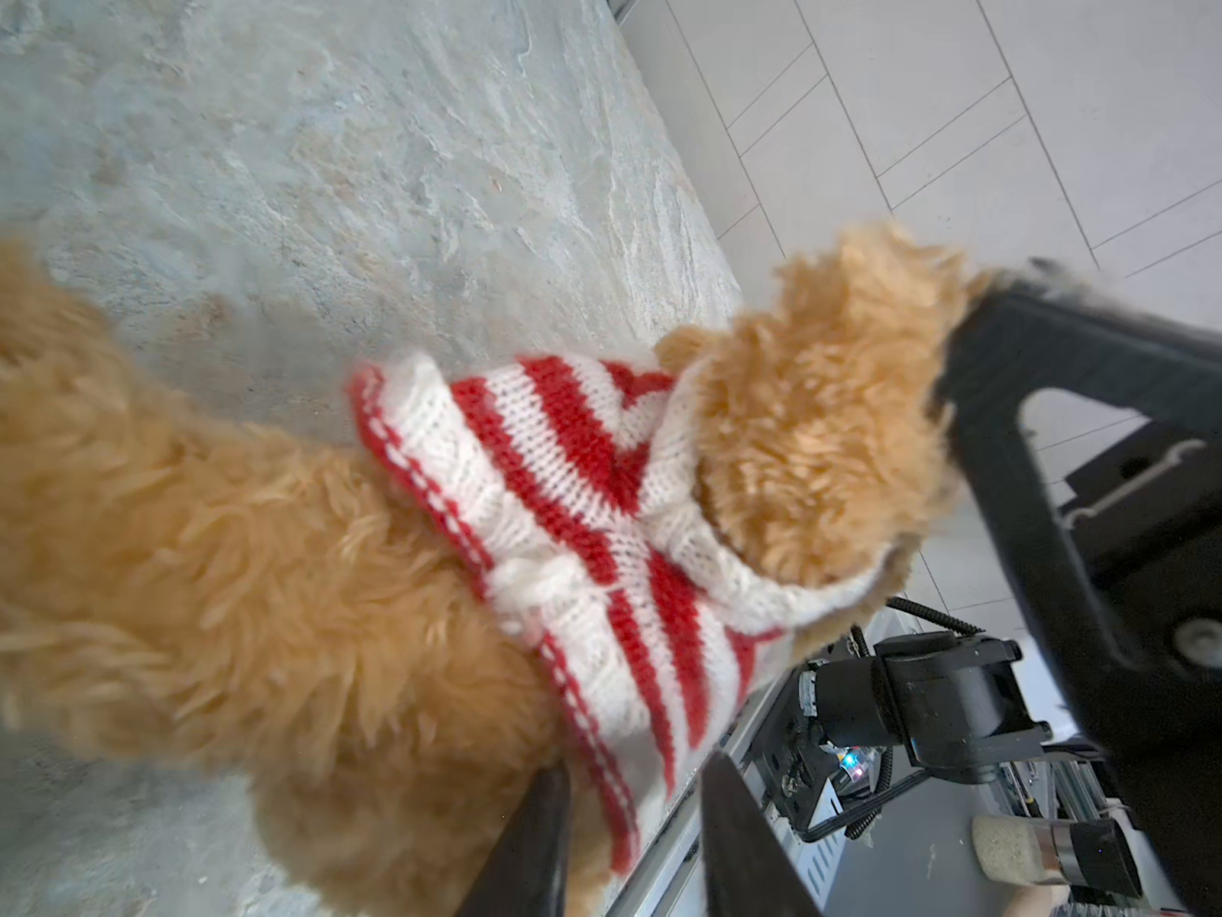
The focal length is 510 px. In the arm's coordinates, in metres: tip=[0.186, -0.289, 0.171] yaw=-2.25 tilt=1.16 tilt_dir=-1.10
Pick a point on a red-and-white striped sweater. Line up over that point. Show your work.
Red-and-white striped sweater: at (545, 453)
Going straight down, the gripper lands at: (630, 785)
Error right in the image ≈ -0.032 m
Error up in the image ≈ 0.047 m
Image right, in the arm's axes = (cos(yaw), sin(yaw)) = (cos(-2.25), sin(-2.25)) = (-0.628, -0.778)
Image up, in the arm's axes = (-sin(yaw), cos(yaw)) = (0.778, -0.628)
Move = error right × image right + error up × image up = -0.032 × (-0.628, -0.778) + 0.047 × (0.778, -0.628) = (0.057, -0.005) m
Goal = tip + move = (0.186, -0.289) + (0.057, -0.005) = (0.243, -0.294) m
Length of the move = √(0.057² + (-0.005)²) = 0.057 m
Lined up before the move (within 0.02 m)? 0.057 ≥ 0.02, so no
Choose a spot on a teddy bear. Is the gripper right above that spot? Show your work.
Teddy bear: at (473, 600)
Going straight down, the gripper lands at: (630, 785)
Error right in the image ≈ -0.033 m
Error up in the image ≈ 0.027 m
Image right, in the arm's axes = (cos(yaw), sin(yaw)) = (cos(-2.25), sin(-2.25)) = (-0.628, -0.778)
Image up, in the arm's axes = (-sin(yaw), cos(yaw)) = (0.778, -0.628)
Move = error right × image right + error up × image up = -0.033 × (-0.628, -0.778) + 0.027 × (0.778, -0.628) = (0.042, 0.009) m
Goal = tip + move = (0.186, -0.289) + (0.042, 0.009) = (0.228, -0.280) m
Length of the move = √(0.042² + 0.009²) = 0.043 m
Lined up (within 0.02 m)? 0.043 ≥ 0.02, so no
